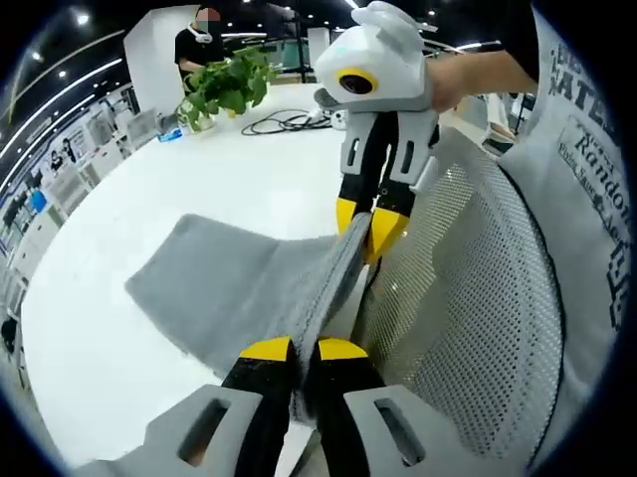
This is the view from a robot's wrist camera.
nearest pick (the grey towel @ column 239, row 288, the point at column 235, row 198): the grey towel @ column 239, row 288
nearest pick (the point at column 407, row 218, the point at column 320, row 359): the point at column 320, row 359
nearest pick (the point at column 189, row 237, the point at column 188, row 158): the point at column 189, row 237
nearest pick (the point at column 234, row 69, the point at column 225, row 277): the point at column 225, row 277
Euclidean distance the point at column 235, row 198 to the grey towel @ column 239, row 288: 19 cm
